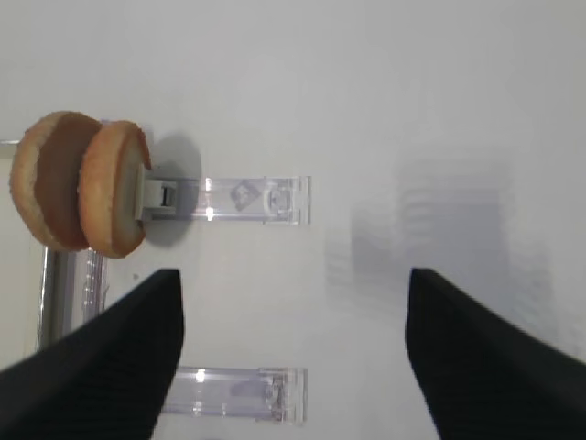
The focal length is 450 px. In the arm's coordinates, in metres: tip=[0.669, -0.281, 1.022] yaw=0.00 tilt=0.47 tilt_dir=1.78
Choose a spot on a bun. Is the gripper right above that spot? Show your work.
Bun: at (116, 150)
Spot straight below the gripper: (322, 261)
Gap right in the picture ≈ -0.123 m
Gap up in the picture ≈ 0.070 m
Picture right, in the arm's axes = (cos(yaw), sin(yaw)) = (cos(0.00), sin(0.00)) = (1.000, 0.000)
Picture up, in the arm's axes = (-sin(yaw), cos(yaw)) = (0.000, 1.000)
Move = gap right × picture right + gap up × picture up = -0.123 × (1.000, 0.000) + 0.070 × (0.000, 1.000) = (-0.123, 0.070) m
New position = tip + move = (0.669, -0.281) + (-0.123, 0.070) = (0.546, -0.211) m
Length of the move = √((-0.123)² + 0.070²) = 0.142 m
Lined up (within 0.02 m)? 0.142 ≥ 0.02, so no
